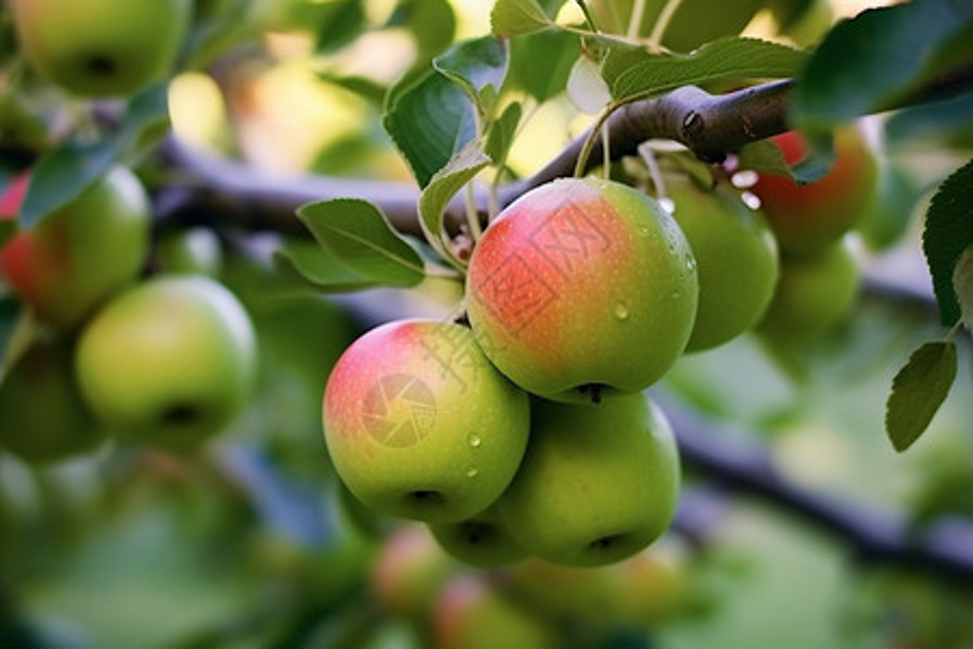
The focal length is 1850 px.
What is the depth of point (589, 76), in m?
0.606
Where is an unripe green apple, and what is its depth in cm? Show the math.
Pixel: (582, 290)
Edges: (468, 301), (695, 277)
Span in pixels = √((695 − 468)² + (301 − 277)²) = 228 px
True span ≈ 7.1 cm
Depth = focal length × true span ÷ span in pixels = 1850 × 7.1 ÷ 228 = 57.6 cm
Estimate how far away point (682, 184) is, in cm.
65.8
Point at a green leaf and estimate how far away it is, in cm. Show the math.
Pixel: (697, 65)
Edges: (602, 74), (805, 55)
Span in pixels = √((805 − 602)² + (74 − 55)²) = 204 px
True span ≈ 6.2 cm
Depth = focal length × true span ÷ span in pixels = 1850 × 6.2 ÷ 204 = 56.2 cm
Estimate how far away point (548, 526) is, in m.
0.622
